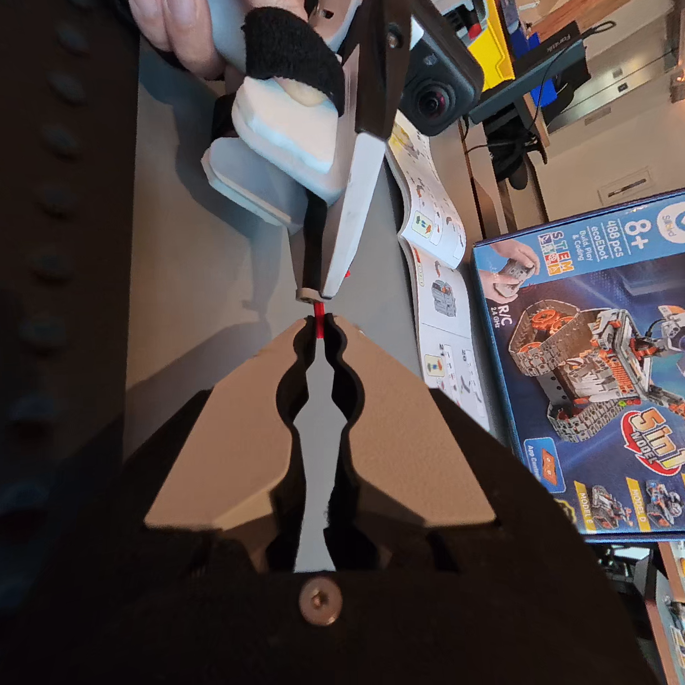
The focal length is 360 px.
Q: Determine whether the grey table at pixel (x=184, y=291) or pixel (x=498, y=470) is closer to the camera.
A: Pixel (x=498, y=470)
Q: Which of pixel (x=315, y=271) and the blue kit box at pixel (x=613, y=361) is at the greater distance from the camera?
A: The blue kit box at pixel (x=613, y=361)
Q: Give the 3D distance separating the blue kit box at pixel (x=613, y=361) and the grey table at pixel (x=184, y=291). I need it in centimetres.
A: 40.2 centimeters
Q: How far away from the viewer does the instruction booklet at pixel (x=431, y=236) sit, in centimetres?
A: 36.4 centimeters
Q: What distance is there between the instruction booklet at pixel (x=431, y=236) and pixel (x=498, y=470), in centimetres?
A: 32.3 centimeters
Q: How far is pixel (x=203, y=463) from me, looking through this camera, in centimetres?
A: 7.3 centimeters
